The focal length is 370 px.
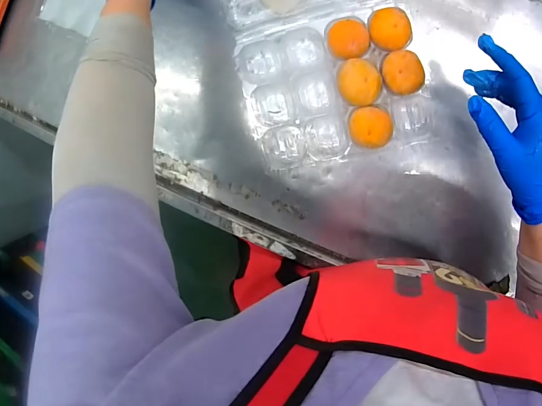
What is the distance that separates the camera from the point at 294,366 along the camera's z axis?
0.202 meters

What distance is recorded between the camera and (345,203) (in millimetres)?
475

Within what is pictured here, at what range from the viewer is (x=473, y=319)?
224 millimetres

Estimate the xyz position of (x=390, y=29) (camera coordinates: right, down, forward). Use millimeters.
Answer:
(133, -190, 363)

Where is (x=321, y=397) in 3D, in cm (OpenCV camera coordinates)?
(2.9, 10.9, 18.6)

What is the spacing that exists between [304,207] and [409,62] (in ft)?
0.745

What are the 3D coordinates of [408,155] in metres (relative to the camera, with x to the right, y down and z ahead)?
(0.173, -0.058, 0.443)

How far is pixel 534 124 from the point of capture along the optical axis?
25.3 cm

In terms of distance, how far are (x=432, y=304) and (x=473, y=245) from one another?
0.266 metres

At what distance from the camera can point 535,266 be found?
0.287 meters

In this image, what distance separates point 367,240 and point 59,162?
379 millimetres

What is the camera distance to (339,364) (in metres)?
0.203

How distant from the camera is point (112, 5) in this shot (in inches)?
12.69

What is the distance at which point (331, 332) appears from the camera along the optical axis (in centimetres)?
22.2

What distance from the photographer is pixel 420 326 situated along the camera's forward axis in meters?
0.222
